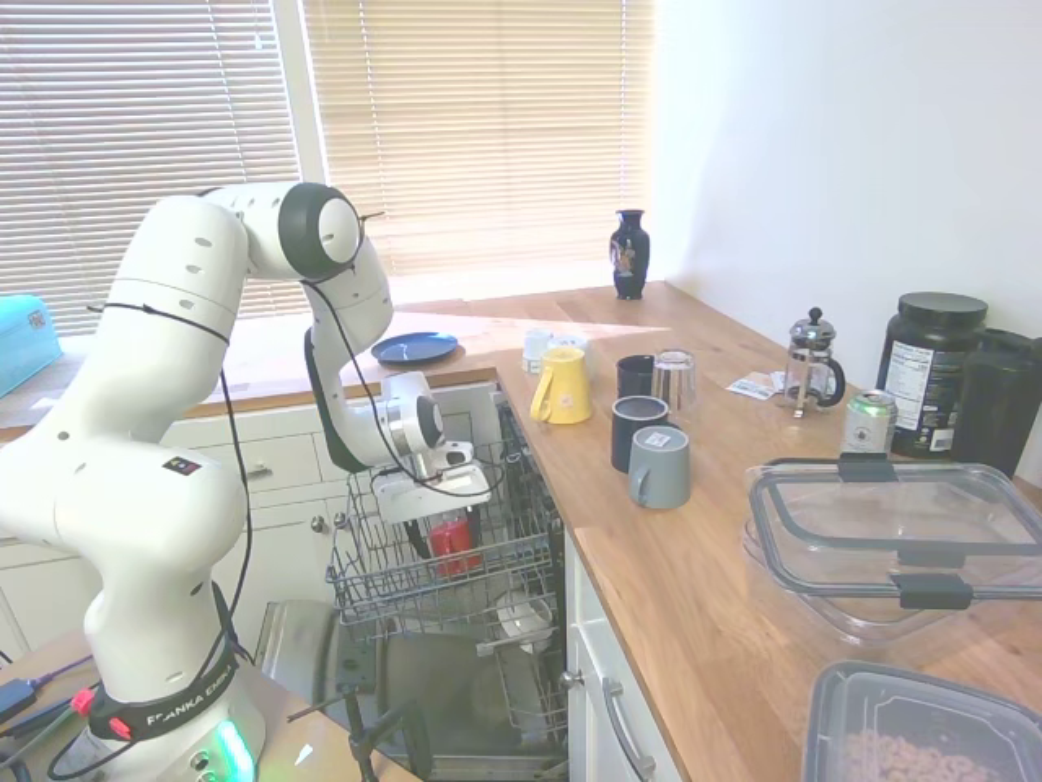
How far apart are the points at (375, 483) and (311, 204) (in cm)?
59.0
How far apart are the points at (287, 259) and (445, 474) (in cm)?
52.3
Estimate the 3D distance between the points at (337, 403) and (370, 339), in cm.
13.7
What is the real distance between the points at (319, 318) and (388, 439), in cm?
22.5
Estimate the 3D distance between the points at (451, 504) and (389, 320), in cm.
38.7
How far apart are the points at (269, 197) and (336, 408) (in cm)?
35.9
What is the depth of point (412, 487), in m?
1.12
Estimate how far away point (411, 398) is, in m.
1.00
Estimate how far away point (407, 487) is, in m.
1.11
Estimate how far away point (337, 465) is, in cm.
98.8
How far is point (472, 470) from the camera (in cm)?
110.1
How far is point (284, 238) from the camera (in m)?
0.66
